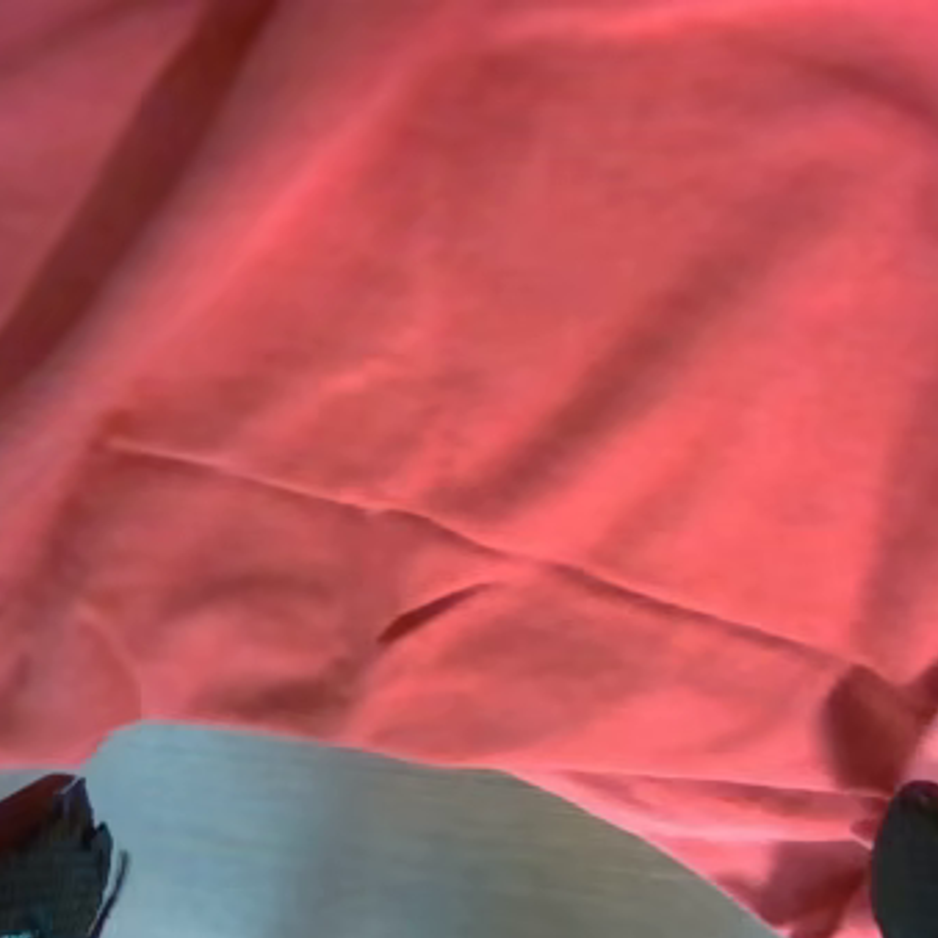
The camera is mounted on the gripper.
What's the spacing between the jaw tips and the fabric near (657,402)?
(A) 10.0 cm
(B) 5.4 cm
(A) 10.0 cm
